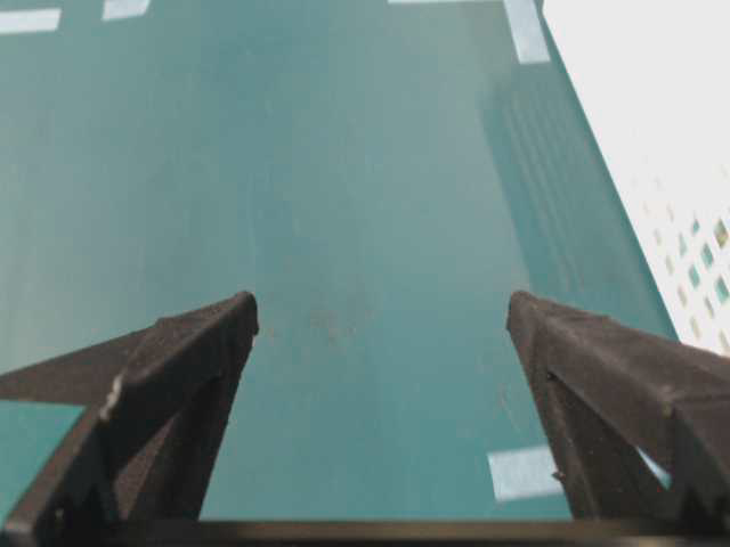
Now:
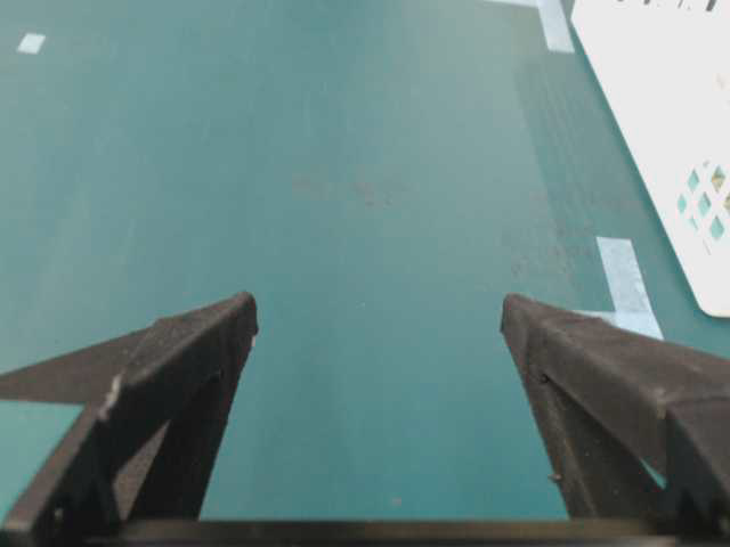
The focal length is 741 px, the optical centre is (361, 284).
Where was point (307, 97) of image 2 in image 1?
[247, 197]
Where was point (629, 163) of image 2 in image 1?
[622, 216]
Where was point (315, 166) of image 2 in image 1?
[265, 298]
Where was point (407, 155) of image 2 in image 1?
[367, 259]
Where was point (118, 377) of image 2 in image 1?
on the gripper
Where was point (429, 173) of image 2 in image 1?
[394, 280]
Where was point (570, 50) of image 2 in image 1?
[545, 58]
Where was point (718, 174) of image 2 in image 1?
[721, 282]
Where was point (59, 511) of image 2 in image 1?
on the gripper
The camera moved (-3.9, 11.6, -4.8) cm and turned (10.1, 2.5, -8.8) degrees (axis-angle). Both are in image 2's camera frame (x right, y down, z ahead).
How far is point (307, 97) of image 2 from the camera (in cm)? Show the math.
Same point in image 1: (247, 197)
Lens distortion: small
Without the rotation = (247, 197) rotated by (-10.1, -2.5, 8.8) degrees = (219, 309)
Parallax in y = 309 − 97 = 212 px
Pixels from centre = 309 − 284 = 25 px
Depth = (focal length × move down − pixels from centre × move ahead) ÷ parallax = (741 × 11.6 − 25 × (-4.8)) ÷ 212 = (8595.6 − (-120)) ÷ 212 = 8715.6 ÷ 212 = 41.1 cm
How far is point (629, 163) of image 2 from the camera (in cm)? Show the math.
Same point in image 1: (622, 216)
Lens distortion: small
Without the rotation = (622, 216) rotated by (-10.1, -2.5, 8.8) degrees = (584, 384)
Parallax in y = 384 − 163 = 221 px
Pixels from centre = 384 − 284 = 100 px
Depth = (focal length × move down − pixels from centre × move ahead) ÷ parallax = (741 × 11.6 − 100 × (-4.8)) ÷ 221 = (8595.6 − (-480)) ÷ 221 = 9075.6 ÷ 221 = 41.1 cm
